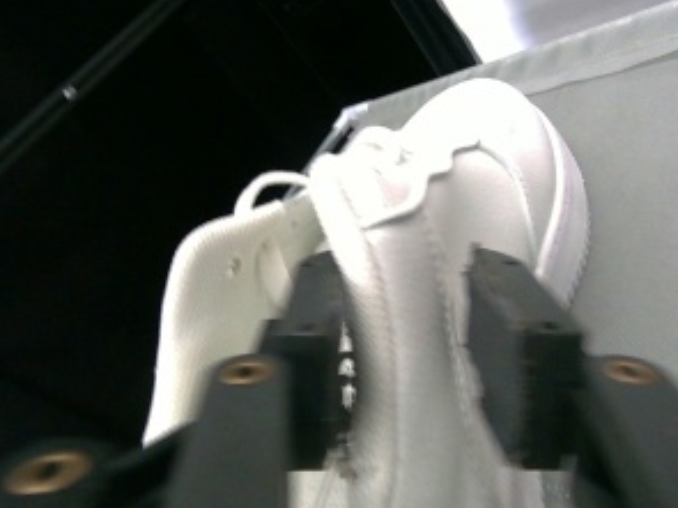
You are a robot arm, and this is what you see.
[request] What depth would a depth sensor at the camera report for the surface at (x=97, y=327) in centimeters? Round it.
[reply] Roughly 115 centimetres
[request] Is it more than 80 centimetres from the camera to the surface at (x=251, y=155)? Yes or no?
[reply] Yes
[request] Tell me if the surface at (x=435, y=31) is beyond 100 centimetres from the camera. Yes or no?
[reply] Yes
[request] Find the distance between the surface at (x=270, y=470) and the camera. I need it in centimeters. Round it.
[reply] Roughly 5 centimetres
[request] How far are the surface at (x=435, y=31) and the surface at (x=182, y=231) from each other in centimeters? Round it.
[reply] Roughly 83 centimetres
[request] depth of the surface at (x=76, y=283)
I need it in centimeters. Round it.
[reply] Roughly 112 centimetres
